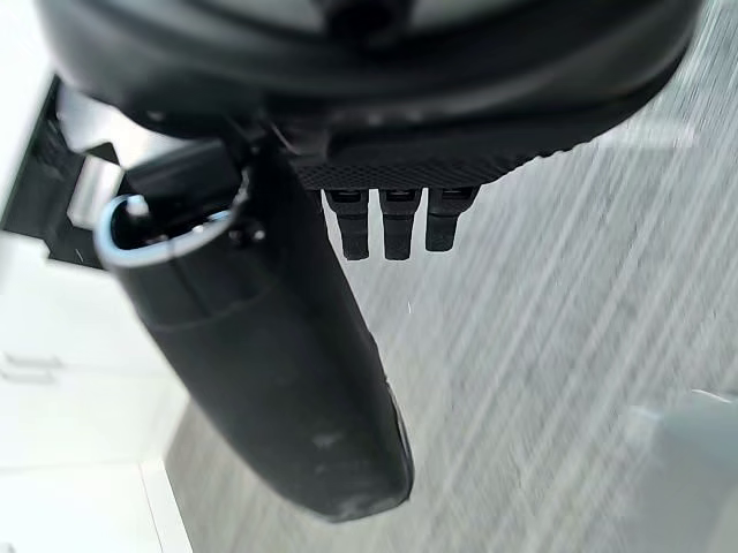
Which has the larger distance to the camera, pixel <142, 425> or pixel <586, 372>?
(A) pixel <142, 425> (B) pixel <586, 372>
Answer: A
Along the camera's optical axis, how much farther is pixel <31, 305> than pixel <589, 448>?
(A) 495 mm (B) 699 mm (C) 988 mm (D) 350 mm
Answer: A
Between pixel <407, 322> and pixel <589, 448>, what's the distance?
(A) 230 mm (B) 817 mm (C) 433 mm
Answer: C
What distance is pixel <213, 282> from the camera at?
(A) 49 mm (B) 69 mm
Answer: A
Tell me which of pixel <702, 190> and pixel <407, 322> is more distant from the lens.
(A) pixel <407, 322> (B) pixel <702, 190>
Answer: A
